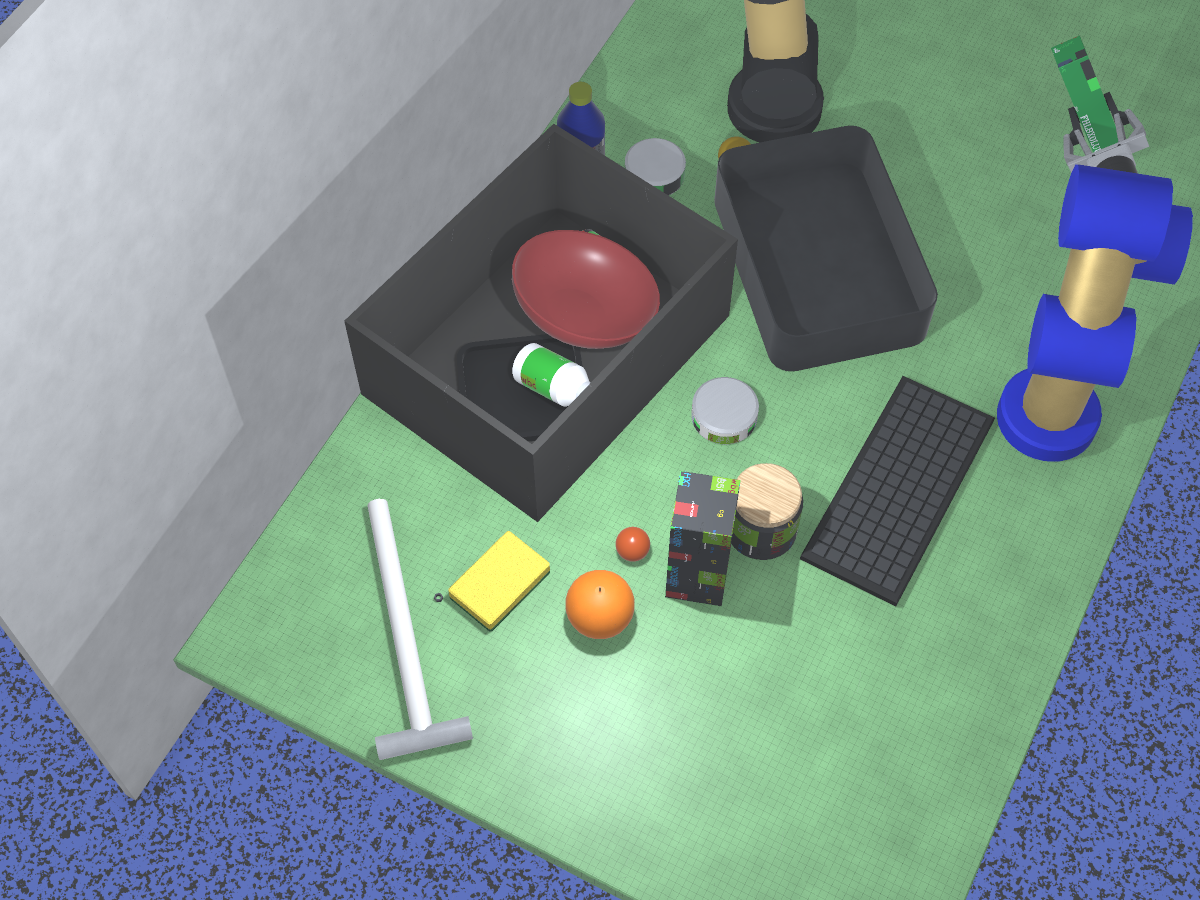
Is the bowl at (584, 288) less than 100 centimetres away from where the picture was taken?
A. Yes
B. No
B
Estimate depth: the jar at (767, 511).
A. 111 centimetres
B. 203 centimetres
C. 371 centimetres
B
the spot at pixel (401, 43) or the box at (1085, 93) nearer to camera
A. the box at (1085, 93)
B. the spot at pixel (401, 43)
A
please estimate depth for the spot at pixel (396, 417)
A. 220 centimetres
B. 131 centimetres
C. 78 centimetres
A
I want to know how far the spot at pixel (1071, 661) is from the camera.
A. 75 centimetres
B. 151 centimetres
C. 305 centimetres
D. 37 centimetres
C
Estimate the camera's range to the spot at pixel (573, 354).
A. 156 centimetres
B. 108 centimetres
C. 225 centimetres
C
